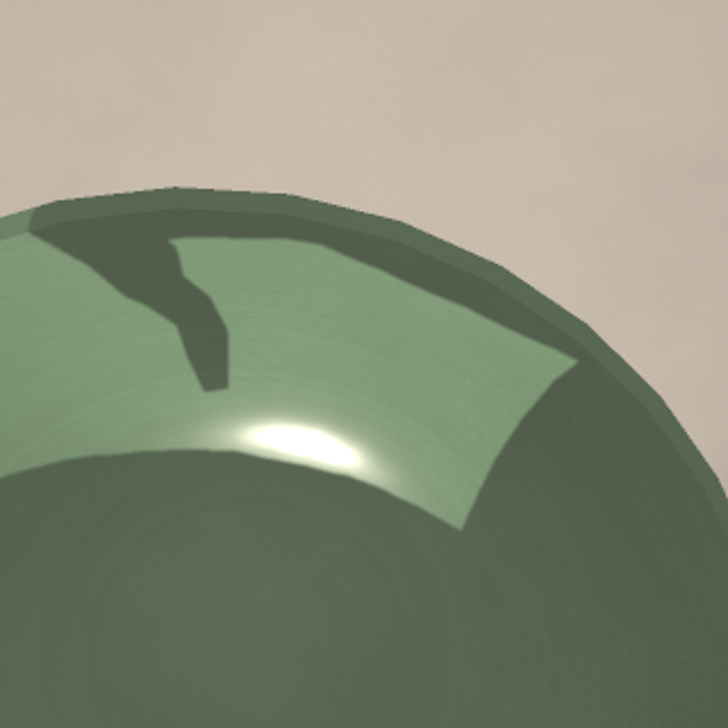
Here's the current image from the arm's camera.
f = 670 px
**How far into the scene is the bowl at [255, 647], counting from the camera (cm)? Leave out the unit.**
16.7

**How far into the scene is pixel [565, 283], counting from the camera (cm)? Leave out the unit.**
18.6

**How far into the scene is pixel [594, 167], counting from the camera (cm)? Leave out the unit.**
18.9

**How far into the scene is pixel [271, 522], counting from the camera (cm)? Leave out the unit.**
17.0

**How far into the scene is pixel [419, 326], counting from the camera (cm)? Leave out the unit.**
13.1

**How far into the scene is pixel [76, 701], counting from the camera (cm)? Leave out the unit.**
16.0

